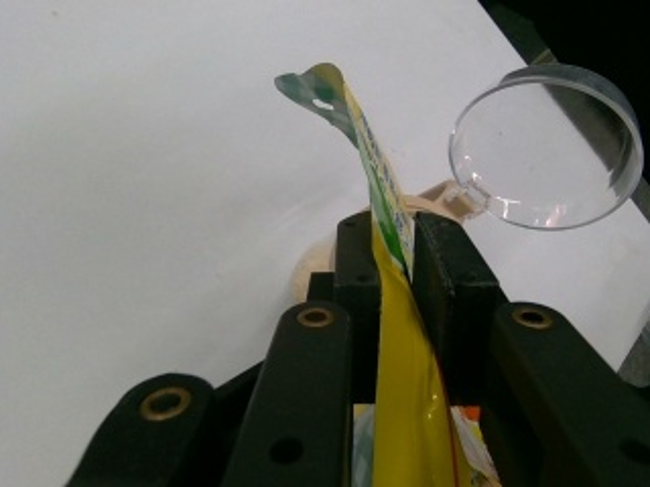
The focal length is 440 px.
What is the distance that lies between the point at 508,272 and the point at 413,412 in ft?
0.999

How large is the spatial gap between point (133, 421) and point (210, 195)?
0.238m

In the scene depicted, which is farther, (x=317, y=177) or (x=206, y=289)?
(x=317, y=177)

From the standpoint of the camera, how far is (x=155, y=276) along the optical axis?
10.41 inches

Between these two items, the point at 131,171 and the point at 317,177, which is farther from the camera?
the point at 317,177

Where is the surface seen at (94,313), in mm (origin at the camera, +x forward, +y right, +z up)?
(250, -127, -39)

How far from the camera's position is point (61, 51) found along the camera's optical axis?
275 mm

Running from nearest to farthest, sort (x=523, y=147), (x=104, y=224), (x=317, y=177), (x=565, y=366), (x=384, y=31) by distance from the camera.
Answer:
1. (x=565, y=366)
2. (x=523, y=147)
3. (x=104, y=224)
4. (x=317, y=177)
5. (x=384, y=31)

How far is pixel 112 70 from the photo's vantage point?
282mm

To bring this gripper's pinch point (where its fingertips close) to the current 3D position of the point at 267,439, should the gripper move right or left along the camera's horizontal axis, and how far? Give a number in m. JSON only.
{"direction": "left", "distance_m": 0.023}

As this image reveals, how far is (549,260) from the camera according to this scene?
36.5 centimetres

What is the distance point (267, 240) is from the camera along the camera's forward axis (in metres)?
0.291

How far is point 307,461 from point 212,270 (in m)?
0.236

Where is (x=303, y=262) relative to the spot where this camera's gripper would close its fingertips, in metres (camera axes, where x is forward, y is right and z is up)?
(0.185, -0.030, -0.011)

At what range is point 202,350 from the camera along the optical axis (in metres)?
0.264

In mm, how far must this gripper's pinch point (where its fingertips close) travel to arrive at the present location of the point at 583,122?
124

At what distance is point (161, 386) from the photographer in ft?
0.209

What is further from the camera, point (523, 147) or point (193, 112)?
point (193, 112)

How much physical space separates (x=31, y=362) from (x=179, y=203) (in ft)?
0.375

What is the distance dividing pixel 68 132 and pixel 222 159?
0.289 feet

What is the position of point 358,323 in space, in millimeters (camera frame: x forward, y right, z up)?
(84, 6, -15)

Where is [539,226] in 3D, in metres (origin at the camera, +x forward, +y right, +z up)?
(0.209, 0.105, 0.008)

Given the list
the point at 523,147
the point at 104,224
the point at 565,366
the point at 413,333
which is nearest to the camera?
the point at 565,366

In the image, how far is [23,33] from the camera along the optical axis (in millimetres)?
270

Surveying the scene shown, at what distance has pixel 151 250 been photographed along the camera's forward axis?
26.7cm

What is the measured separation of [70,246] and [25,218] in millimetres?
27

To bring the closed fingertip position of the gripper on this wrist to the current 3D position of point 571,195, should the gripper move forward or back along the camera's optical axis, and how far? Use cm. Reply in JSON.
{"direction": "forward", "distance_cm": 8.9}
